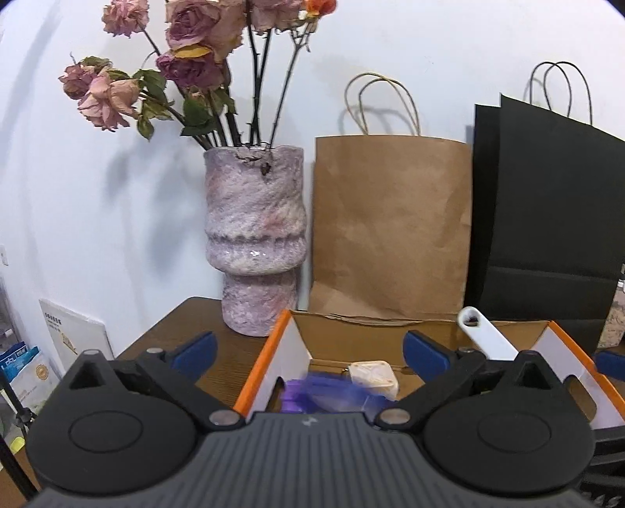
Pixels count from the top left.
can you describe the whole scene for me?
a dark gripper with blue pads reaches toward an open orange-edged box holding a few small items, including something purple and blue. behind it on a brown table are a mottled pinkish vase of dusky roses, a brown bag and a black bag. the wall at the back is plain white.
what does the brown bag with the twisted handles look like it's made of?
it looks like it's made of kraft paper.
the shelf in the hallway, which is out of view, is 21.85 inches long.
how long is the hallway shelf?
the hallway shelf is 21.85 inches long.
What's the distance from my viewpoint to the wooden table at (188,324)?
~16 inches
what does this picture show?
a robot gripper in front of an open box on a table, with a vase of flowers and two paper bags behind it.
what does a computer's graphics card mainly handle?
rendering images and video
